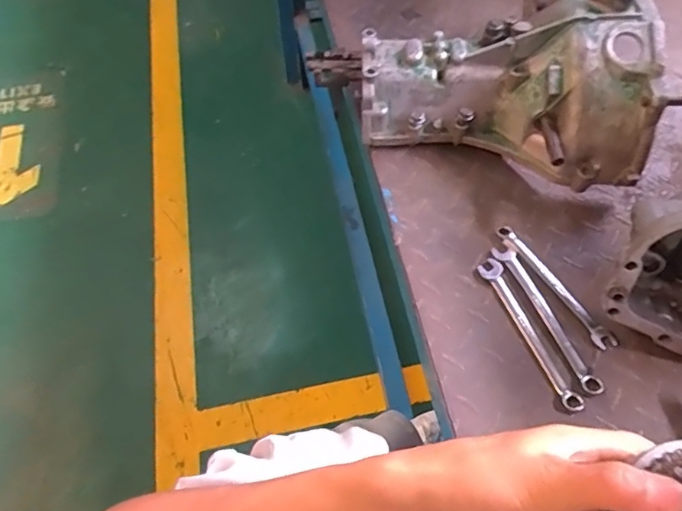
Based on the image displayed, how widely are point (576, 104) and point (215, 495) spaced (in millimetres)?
480

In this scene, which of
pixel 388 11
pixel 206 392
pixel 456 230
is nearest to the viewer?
pixel 456 230

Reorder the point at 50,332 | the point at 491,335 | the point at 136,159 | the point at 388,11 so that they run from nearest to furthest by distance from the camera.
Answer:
the point at 491,335 < the point at 388,11 < the point at 50,332 < the point at 136,159

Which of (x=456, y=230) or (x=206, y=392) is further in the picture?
(x=206, y=392)

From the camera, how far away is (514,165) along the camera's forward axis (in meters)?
0.622

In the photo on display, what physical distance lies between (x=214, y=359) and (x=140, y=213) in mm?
517

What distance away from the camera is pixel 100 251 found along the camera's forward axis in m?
1.414

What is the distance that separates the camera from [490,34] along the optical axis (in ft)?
1.949

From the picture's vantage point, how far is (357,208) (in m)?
1.099

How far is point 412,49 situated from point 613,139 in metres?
0.230

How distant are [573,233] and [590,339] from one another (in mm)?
122

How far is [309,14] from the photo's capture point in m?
1.542

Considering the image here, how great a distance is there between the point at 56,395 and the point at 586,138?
123.1 centimetres

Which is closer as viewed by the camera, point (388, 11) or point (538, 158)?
point (538, 158)

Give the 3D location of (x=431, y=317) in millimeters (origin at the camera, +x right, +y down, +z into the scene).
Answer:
(87, 60, 518)

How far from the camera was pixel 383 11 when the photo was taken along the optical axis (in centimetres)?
78.1

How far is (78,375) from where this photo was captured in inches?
50.99

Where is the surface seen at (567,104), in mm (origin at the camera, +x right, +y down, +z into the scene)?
(229, -152, 544)

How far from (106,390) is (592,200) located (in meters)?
1.117

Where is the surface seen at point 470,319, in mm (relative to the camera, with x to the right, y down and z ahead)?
(124, 61, 514)

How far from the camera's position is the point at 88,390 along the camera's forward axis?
1.269m

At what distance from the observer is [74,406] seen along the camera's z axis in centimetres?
124.1

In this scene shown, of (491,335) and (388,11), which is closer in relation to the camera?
(491,335)
